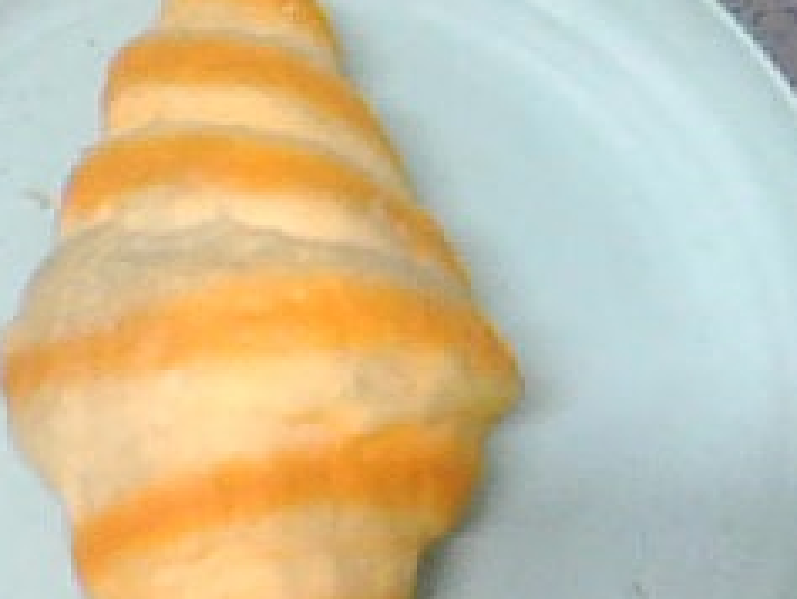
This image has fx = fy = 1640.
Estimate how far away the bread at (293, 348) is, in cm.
26.8
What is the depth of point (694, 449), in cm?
30.0
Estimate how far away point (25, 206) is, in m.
0.305
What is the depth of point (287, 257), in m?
0.257
